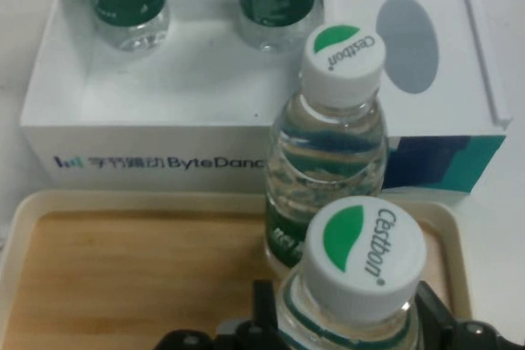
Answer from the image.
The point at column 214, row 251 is zero centimetres above the table.
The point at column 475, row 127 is seven centimetres above the table.
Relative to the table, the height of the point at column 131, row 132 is seven centimetres.
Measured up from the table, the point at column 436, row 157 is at five centimetres.
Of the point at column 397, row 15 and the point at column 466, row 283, the point at column 466, row 283 is lower.
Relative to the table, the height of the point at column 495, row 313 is zero centimetres.
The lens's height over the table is thirty-five centimetres.
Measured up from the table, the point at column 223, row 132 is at seven centimetres.
